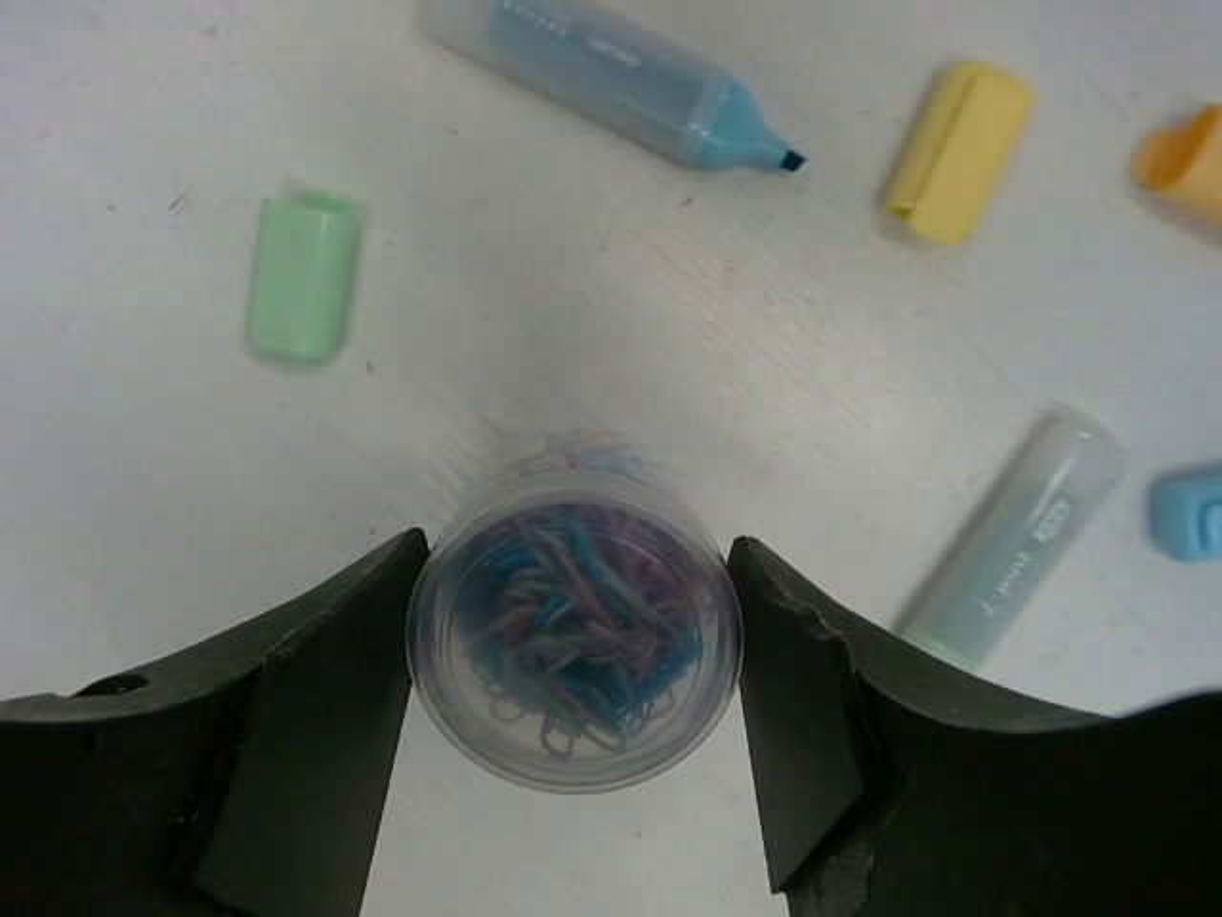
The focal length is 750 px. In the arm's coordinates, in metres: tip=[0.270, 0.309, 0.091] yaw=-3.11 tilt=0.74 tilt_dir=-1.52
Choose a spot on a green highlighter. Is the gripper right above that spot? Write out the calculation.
Green highlighter: at (308, 247)
Going straight down, the gripper lands at: (579, 553)
Error right in the image ≈ -0.072 m
Error up in the image ≈ 0.066 m
Image right, in the arm's axes = (cos(yaw), sin(yaw)) = (cos(-3.11), sin(-3.11)) = (-1.000, -0.032)
Image up, in the arm's axes = (-sin(yaw), cos(yaw)) = (0.032, -1.000)
Move = error right × image right + error up × image up = -0.072 × (-1.000, -0.032) + 0.066 × (0.032, -1.000) = (0.074, -0.064) m
Goal = tip + move = (0.270, 0.309) + (0.074, -0.064) = (0.344, 0.245) m
Distance to move = √(0.074² + (-0.064)²) = 0.098 m
Lined up (within 0.02 m)? 0.098 ≥ 0.02, so no
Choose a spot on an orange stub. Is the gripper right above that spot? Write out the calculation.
Orange stub: at (1177, 163)
Going straight down, the gripper lands at: (579, 553)
Error right in the image ≈ 0.149 m
Error up in the image ≈ 0.089 m
Image right, in the arm's axes = (cos(yaw), sin(yaw)) = (cos(-3.11), sin(-3.11)) = (-1.000, -0.032)
Image up, in the arm's axes = (-sin(yaw), cos(yaw)) = (0.032, -1.000)
Move = error right × image right + error up × image up = 0.149 × (-1.000, -0.032) + 0.089 × (0.032, -1.000) = (-0.146, -0.094) m
Goal = tip + move = (0.270, 0.309) + (-0.146, -0.094) = (0.124, 0.215) m
Distance to move = √((-0.146)² + (-0.094)²) = 0.174 m
Lined up (within 0.02 m)? 0.174 ≥ 0.02, so no
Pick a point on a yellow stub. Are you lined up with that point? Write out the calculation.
Yellow stub: at (969, 128)
Going straight down, the gripper lands at: (579, 553)
Error right in the image ≈ 0.093 m
Error up in the image ≈ 0.096 m
Image right, in the arm's axes = (cos(yaw), sin(yaw)) = (cos(-3.11), sin(-3.11)) = (-1.000, -0.032)
Image up, in the arm's axes = (-sin(yaw), cos(yaw)) = (0.032, -1.000)
Move = error right × image right + error up × image up = 0.093 × (-1.000, -0.032) + 0.096 × (0.032, -1.000) = (-0.090, -0.099) m
Goal = tip + move = (0.270, 0.309) + (-0.090, -0.099) = (0.180, 0.210) m
Distance to move = √((-0.090)² + (-0.099)²) = 0.134 m
Lined up (within 0.02 m)? 0.134 ≥ 0.02, so no
